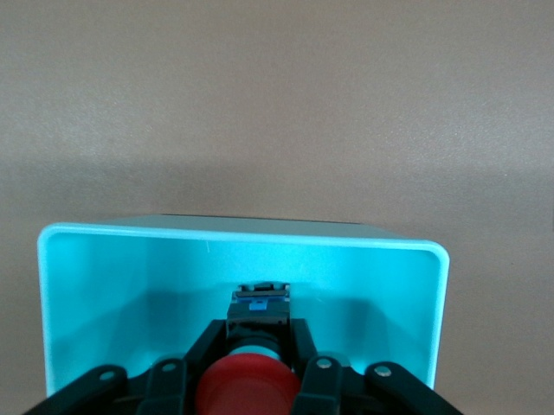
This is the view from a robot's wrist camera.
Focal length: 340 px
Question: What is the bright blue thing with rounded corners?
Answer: A plastic bin or tray

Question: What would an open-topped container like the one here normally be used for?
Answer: Holding or storing things

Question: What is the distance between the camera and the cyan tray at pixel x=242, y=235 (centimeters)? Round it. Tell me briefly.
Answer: Roughly 14 centimetres.

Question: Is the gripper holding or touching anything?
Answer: It seems to be at a dark object with a round red top, but it's hard to tell whether it is gripping it.

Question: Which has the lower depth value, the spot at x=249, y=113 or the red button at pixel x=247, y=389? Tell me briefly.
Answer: Should be the red button at pixel x=247, y=389.

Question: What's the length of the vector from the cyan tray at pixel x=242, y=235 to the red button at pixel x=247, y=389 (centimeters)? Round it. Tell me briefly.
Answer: Somewhere around 6 centimetres.

